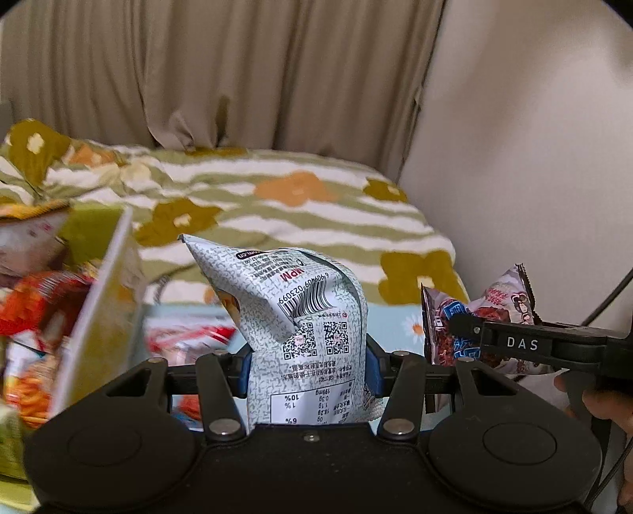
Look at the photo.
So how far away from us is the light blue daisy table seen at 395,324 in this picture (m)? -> ~0.396 m
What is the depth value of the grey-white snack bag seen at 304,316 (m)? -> ~0.116 m
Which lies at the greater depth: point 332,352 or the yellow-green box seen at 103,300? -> the yellow-green box seen at 103,300
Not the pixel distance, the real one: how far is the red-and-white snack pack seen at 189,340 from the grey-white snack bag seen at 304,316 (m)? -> ~0.159 m
